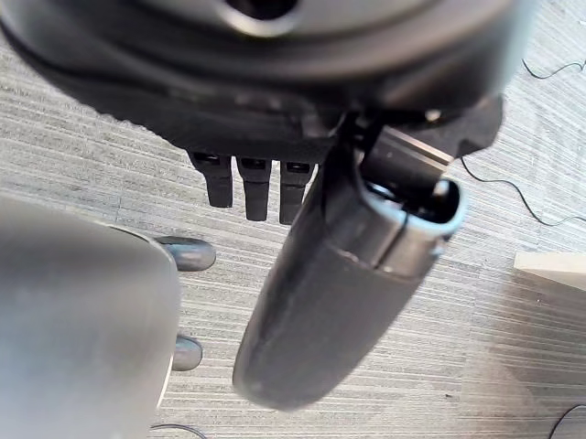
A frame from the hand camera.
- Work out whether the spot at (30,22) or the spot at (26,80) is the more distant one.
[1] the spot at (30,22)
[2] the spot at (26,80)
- [2]
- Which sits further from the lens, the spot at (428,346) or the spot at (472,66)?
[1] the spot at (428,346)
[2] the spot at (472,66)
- [1]
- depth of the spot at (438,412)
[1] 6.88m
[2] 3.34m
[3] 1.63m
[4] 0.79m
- [4]
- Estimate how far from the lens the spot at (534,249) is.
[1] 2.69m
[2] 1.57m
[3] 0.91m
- [3]
